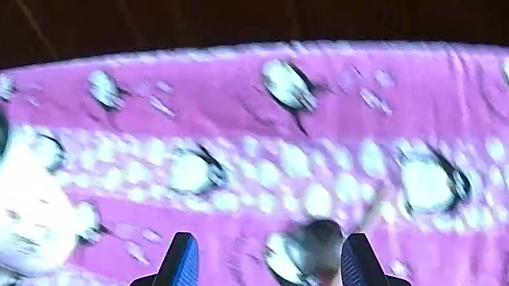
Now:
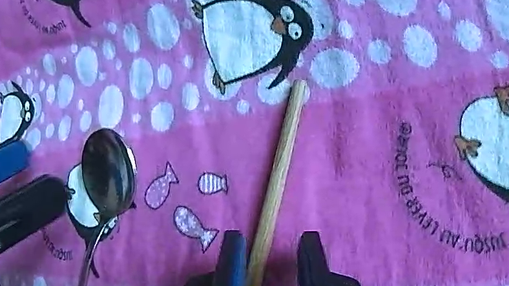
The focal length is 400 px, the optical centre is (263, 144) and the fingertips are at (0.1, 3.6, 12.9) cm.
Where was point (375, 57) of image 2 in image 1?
[501, 216]
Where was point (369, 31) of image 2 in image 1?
[500, 202]
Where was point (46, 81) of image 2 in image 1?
[243, 158]
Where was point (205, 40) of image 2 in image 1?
[403, 179]
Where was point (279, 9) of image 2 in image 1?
[454, 175]
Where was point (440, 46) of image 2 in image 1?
out of view
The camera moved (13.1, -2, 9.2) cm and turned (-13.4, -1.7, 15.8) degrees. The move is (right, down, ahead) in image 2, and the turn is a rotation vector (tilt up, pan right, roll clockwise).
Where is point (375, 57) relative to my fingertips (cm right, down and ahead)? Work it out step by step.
Match in image 1: (501, 216)
Lens distortion: too large to triangulate
Depth ≈ 14.4 cm
Right of the camera ≈ 4.2 cm
Down from the camera ≈ -3.3 cm
From the fingertips = (right, down, depth) − fingertips = (4.2, -3.3, 14.4) − (0.1, 3.6, 12.9) = (4.1, -6.9, 1.5) cm
Between the fingers? no
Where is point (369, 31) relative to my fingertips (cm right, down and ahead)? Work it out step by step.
Match in image 1: (500, 202)
Lens distortion: too large to triangulate
Depth ≈ 14.5 cm
Right of the camera ≈ 4.0 cm
Down from the camera ≈ -4.3 cm
From the fingertips = (right, down, depth) − fingertips = (4.0, -4.3, 14.5) − (0.1, 3.6, 12.9) = (3.9, -7.9, 1.6) cm
Between the fingers? no
